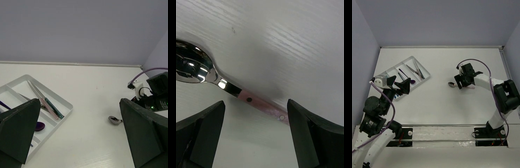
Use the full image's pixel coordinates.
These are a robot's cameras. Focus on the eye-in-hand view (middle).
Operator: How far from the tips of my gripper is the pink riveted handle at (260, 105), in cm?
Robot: 1.5 centimeters
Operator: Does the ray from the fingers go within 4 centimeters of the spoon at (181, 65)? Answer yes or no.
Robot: no
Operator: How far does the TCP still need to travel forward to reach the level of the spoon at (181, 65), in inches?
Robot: 0.7 inches
